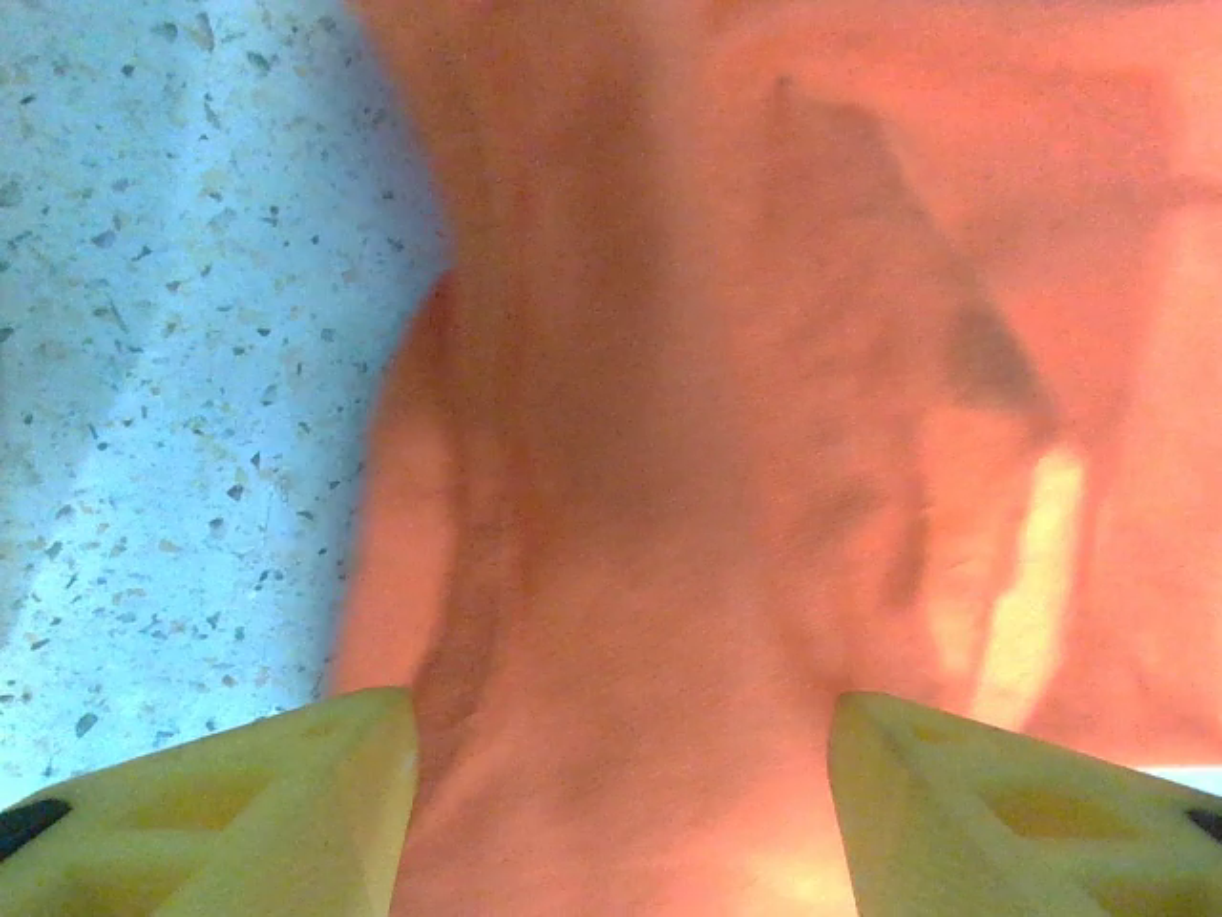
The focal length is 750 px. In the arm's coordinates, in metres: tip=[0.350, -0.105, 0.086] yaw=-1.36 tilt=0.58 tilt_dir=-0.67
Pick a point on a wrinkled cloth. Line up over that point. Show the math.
Wrinkled cloth: at (804, 386)
Going straight down, the gripper lands at: (476, 589)
Offset right in the image ≈ 0.081 m
Offset up in the image ≈ 0.041 m
Image right, in the arm's axes = (cos(yaw), sin(yaw)) = (cos(-1.36), sin(-1.36)) = (0.209, -0.978)
Image up, in the arm's axes = (-sin(yaw), cos(yaw)) = (0.978, 0.209)
Move = offset right × image right + offset up × image up = 0.081 × (0.209, -0.978) + 0.041 × (0.978, 0.209) = (0.057, -0.071) m
Goal = tip + move = (0.350, -0.105) + (0.057, -0.071) = (0.407, -0.176) m
Length of the move = √(0.057² + (-0.071)²) = 0.091 m
Lined up before moving (within 0.02 m)? 0.091 ≥ 0.02, so no
